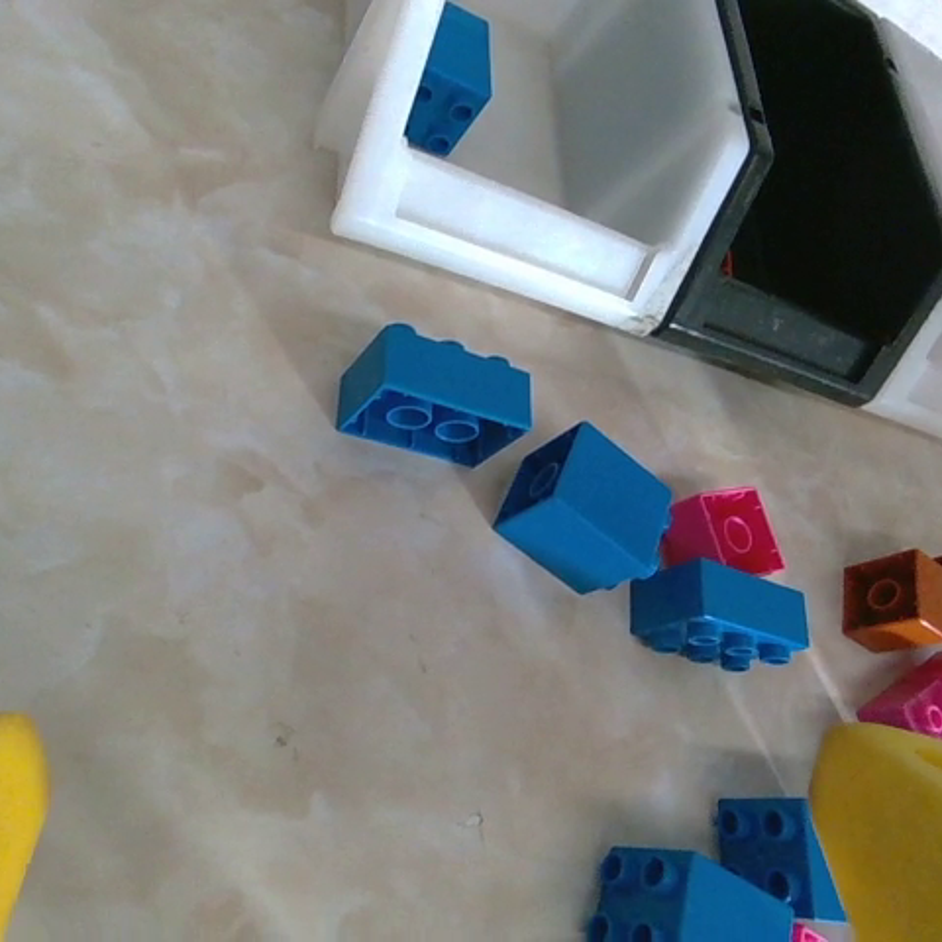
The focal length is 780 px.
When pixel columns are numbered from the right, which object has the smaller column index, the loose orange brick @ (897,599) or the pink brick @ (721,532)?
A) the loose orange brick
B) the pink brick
A) the loose orange brick
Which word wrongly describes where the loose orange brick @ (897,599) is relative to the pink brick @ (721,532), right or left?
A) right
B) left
B) left
